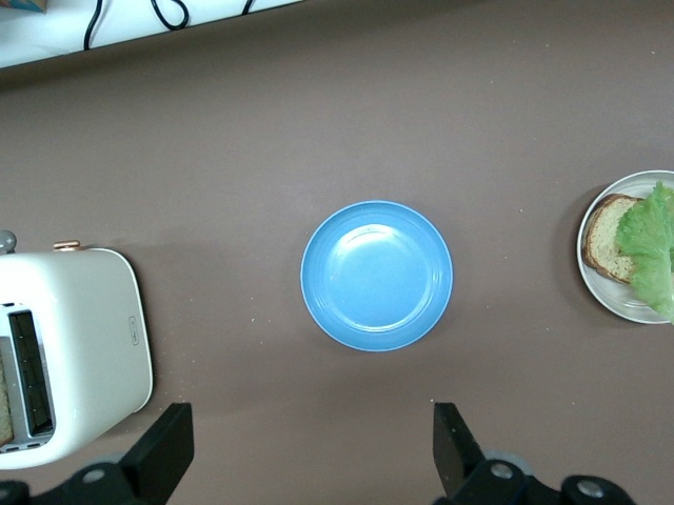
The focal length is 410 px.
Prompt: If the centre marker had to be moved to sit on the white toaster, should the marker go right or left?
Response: left

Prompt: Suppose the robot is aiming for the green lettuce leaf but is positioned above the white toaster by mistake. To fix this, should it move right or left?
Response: right

